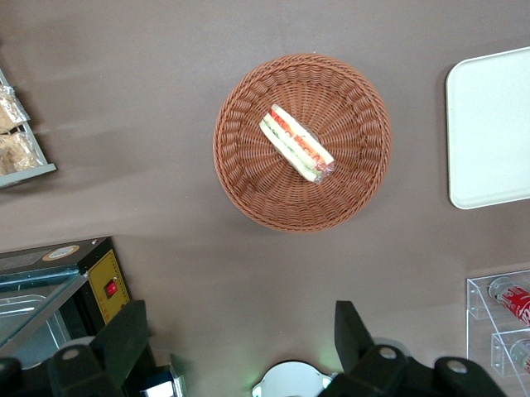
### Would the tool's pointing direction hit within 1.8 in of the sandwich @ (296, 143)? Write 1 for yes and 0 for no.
0

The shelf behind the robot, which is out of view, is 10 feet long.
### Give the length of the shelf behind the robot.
10 feet

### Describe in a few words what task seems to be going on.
Possibly picking up or placing a wrapped sandwich

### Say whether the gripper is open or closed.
The gripper is open, with its two black fingers spread wide apart.

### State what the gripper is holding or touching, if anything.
The gripper doesn't appear to be holding or touching anything.

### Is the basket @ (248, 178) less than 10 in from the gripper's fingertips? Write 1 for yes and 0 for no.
0

